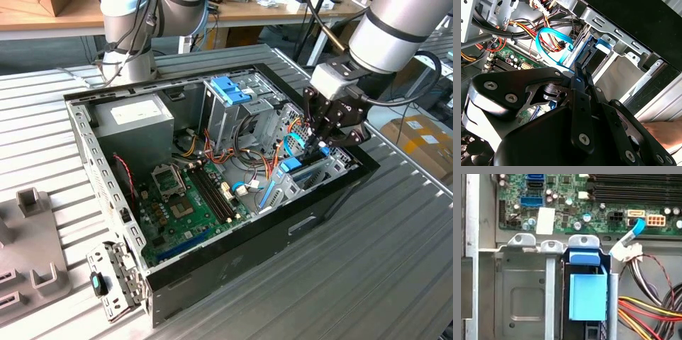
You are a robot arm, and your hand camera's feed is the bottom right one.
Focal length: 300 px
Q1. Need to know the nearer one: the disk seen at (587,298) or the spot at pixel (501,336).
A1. disk seen at (587,298)

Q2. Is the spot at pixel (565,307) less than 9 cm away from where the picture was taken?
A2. No.

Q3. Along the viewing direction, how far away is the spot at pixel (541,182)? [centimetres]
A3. 29.8

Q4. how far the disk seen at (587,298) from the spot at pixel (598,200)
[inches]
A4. 6.2

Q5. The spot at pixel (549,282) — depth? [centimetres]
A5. 17.0

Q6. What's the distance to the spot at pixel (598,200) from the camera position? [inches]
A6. 11.9

